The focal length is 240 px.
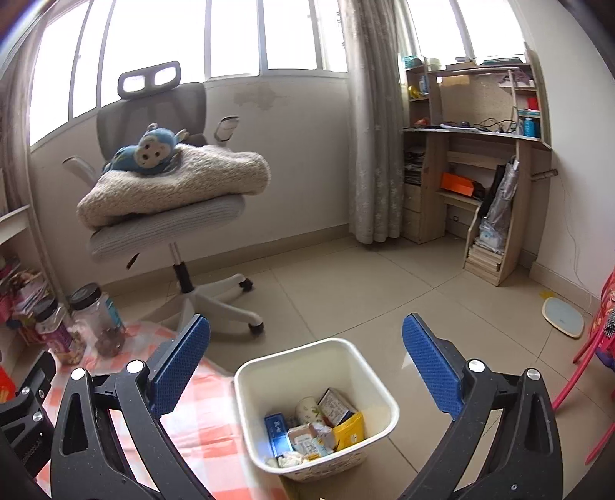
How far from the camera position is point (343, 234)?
1580 millimetres

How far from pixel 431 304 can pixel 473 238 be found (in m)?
0.461

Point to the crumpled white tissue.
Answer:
(289, 459)

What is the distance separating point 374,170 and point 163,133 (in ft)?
3.377

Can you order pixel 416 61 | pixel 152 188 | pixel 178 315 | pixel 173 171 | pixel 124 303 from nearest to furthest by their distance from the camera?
pixel 152 188 < pixel 173 171 < pixel 178 315 < pixel 124 303 < pixel 416 61

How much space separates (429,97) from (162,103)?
1.578m

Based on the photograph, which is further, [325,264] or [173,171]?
[325,264]

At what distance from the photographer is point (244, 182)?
0.588m

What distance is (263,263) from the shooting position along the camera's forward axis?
1.352 m

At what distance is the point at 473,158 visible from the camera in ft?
3.495

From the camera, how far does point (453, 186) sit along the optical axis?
3.949ft

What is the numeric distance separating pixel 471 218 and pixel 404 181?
55.8cm

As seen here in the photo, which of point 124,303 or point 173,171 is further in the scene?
point 124,303

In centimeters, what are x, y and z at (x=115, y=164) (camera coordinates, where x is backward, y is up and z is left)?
(-48.8, 25.4, 56.2)

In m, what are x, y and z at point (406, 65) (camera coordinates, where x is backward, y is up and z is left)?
(-1.236, 1.381, -0.730)

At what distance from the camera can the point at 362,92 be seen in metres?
0.997

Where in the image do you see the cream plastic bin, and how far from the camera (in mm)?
(333,372), 449 mm

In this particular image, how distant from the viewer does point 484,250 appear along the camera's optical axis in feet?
3.070

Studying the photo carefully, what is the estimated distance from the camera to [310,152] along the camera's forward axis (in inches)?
51.83
